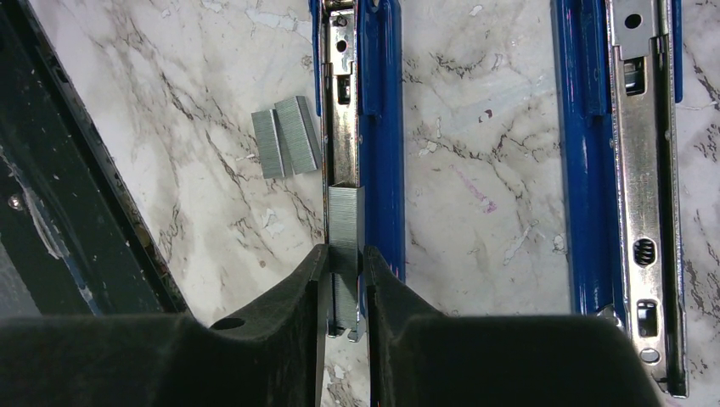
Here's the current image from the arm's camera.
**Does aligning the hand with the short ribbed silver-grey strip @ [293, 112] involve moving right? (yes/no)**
no

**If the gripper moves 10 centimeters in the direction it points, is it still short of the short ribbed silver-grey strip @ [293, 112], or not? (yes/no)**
no

